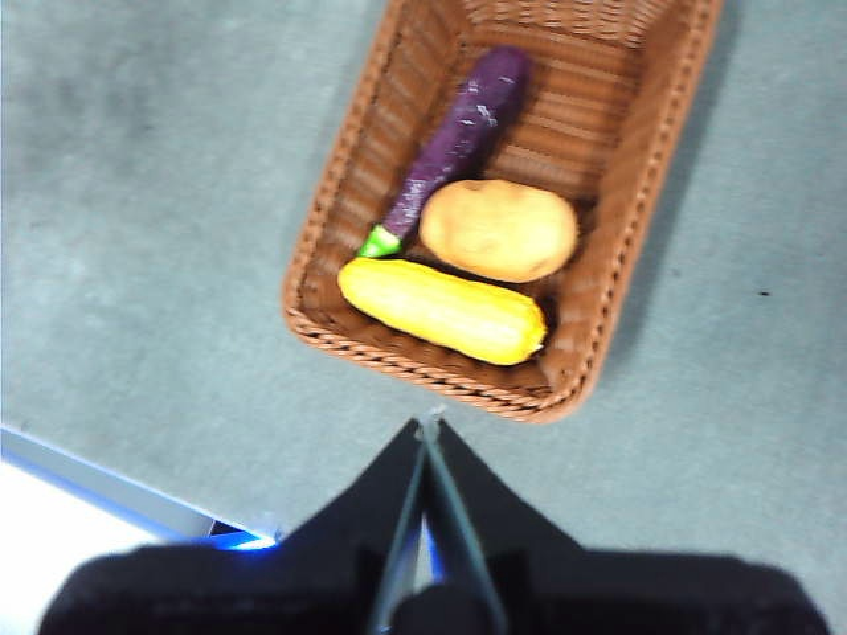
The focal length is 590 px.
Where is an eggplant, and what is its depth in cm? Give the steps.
Pixel: (458, 139)
Opposite edges: (391, 254), (521, 50)
Size in the image = √((521 - 391)² + (254 - 50)²) = 242 px
Actual size ≈ 15.2 cm
Depth = focal length × actual size / size in the image = 590 × 15.2 / 242 = 37.1 cm
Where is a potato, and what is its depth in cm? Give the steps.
Pixel: (498, 230)
Opposite edges: (422, 210), (575, 249)
Size in the image = √((575 - 422)² + (249 - 210)²) = 158 px
Actual size ≈ 9.3 cm
Depth = focal length × actual size / size in the image = 590 × 9.3 / 158 = 34.7 cm
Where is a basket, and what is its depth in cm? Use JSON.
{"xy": [563, 130], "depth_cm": 40.5}
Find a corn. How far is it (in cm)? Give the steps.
Pixel: (445, 310)
Opposite edges: (338, 280), (543, 338)
Size in the image = √((543 - 338)² + (338 - 280)²) = 213 px
Actual size ≈ 13.2 cm
Depth = focal length × actual size / size in the image = 590 × 13.2 / 213 = 36.6 cm
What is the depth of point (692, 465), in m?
0.369
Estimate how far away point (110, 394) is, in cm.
43.9
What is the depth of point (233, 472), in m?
0.415
